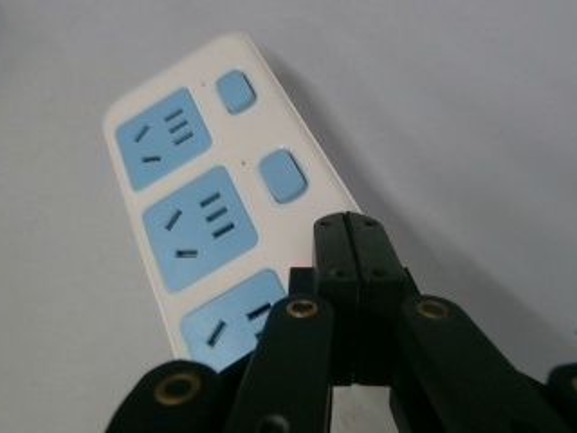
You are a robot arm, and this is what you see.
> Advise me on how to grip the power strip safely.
Grip it firmly across its narrow sides and keep the fingers away from the socket slots.
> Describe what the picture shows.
A power strip with several sockets and buttons lies on a plain pale surface, with a black gripper reaching over it from the bottom of the view.
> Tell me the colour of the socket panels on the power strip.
The socket panels are light blue.
> What's the distance between the power strip near (193, 197) and the point at (312, 109)? Roughly is fine.
about 7 cm
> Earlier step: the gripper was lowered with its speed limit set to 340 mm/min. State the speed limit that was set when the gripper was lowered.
340 mm/min
